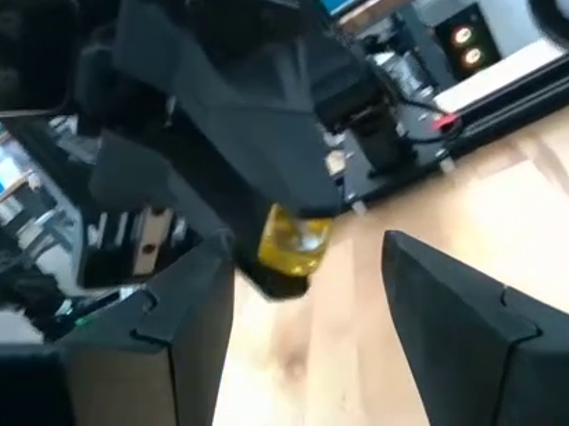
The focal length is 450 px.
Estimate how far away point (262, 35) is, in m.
0.134
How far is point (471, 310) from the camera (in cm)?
6.9
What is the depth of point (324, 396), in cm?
34.0
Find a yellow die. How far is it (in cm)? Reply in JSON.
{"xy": [294, 239], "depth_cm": 10.0}
